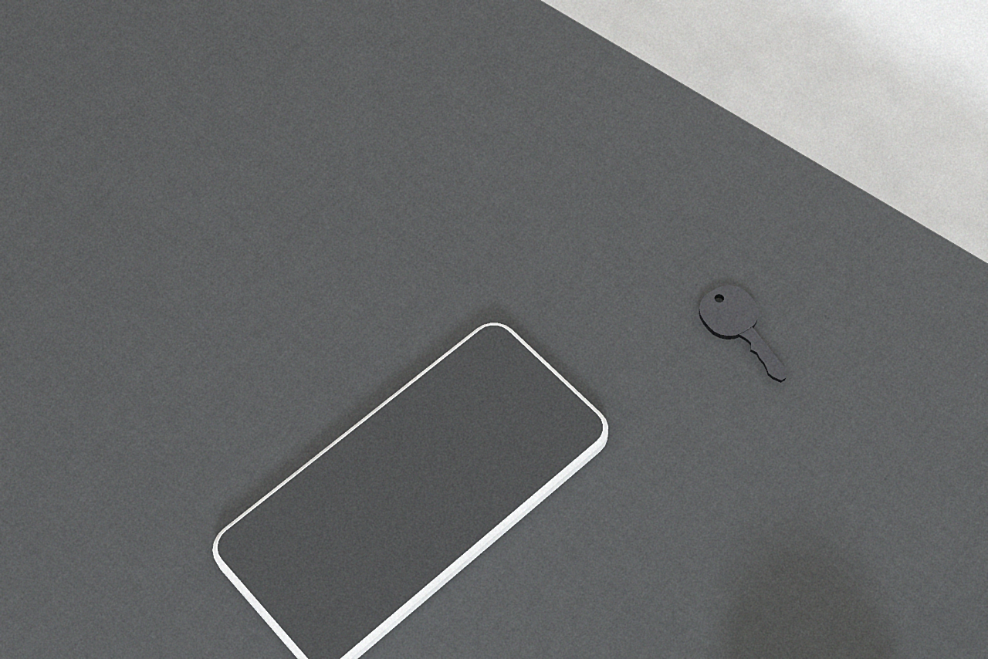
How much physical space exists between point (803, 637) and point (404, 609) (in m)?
0.146

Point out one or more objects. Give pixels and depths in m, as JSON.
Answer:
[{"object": "phone", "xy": [409, 495], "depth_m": 0.581}]

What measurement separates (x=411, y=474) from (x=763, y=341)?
15.2 cm

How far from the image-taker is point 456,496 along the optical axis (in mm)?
580

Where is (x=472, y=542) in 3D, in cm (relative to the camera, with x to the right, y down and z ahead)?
(-0.8, 8.0, 57.1)

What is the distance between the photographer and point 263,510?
580mm

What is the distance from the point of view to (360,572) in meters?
0.566

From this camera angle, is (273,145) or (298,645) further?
(273,145)

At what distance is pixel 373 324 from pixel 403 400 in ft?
0.141

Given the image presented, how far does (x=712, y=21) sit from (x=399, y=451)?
489 millimetres

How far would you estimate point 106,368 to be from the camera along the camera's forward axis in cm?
62.2

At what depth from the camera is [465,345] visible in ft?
2.012

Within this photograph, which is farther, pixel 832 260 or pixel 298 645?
pixel 832 260

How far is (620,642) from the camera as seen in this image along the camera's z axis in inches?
21.98

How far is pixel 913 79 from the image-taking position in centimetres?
89.1

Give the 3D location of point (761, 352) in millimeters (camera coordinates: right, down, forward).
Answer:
(107, 9, 614)

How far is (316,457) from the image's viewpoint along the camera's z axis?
1.937ft

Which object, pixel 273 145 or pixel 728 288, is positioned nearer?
pixel 728 288
